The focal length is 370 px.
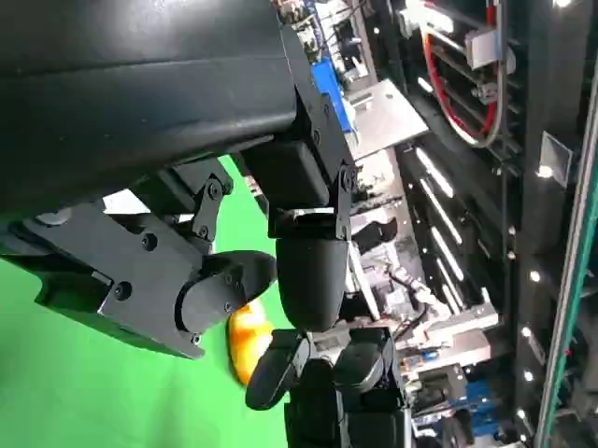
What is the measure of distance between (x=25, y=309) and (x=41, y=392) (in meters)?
0.045

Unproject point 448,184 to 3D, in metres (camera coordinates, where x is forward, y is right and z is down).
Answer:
(5.579, 2.199, -0.628)

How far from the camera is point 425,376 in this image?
285.1 centimetres

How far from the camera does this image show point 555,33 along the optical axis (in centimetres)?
303.8

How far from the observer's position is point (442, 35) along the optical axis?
15.343 feet

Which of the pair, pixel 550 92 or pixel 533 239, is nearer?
pixel 550 92

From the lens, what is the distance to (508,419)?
213.90 inches

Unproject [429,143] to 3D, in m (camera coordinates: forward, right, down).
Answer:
(5.612, 1.912, -1.263)

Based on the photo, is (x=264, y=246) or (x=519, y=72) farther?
(x=519, y=72)

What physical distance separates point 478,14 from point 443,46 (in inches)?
35.77

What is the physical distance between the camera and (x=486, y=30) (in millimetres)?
3814

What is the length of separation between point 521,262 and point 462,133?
1.903m

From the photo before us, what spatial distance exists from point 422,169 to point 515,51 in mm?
2091

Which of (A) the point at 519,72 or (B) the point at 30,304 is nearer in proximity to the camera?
(B) the point at 30,304

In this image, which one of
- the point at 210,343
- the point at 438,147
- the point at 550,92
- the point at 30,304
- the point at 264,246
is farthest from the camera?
the point at 438,147

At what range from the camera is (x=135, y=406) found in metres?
0.248

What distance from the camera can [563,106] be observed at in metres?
3.423

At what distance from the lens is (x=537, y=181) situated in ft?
12.853

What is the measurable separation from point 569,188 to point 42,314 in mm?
4374

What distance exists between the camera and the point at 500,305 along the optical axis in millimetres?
5645

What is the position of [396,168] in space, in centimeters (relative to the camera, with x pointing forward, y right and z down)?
(562.3, 141.1, -87.5)

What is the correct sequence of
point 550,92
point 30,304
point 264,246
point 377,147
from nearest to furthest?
point 30,304 → point 264,246 → point 377,147 → point 550,92

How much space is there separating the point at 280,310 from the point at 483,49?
429.5cm
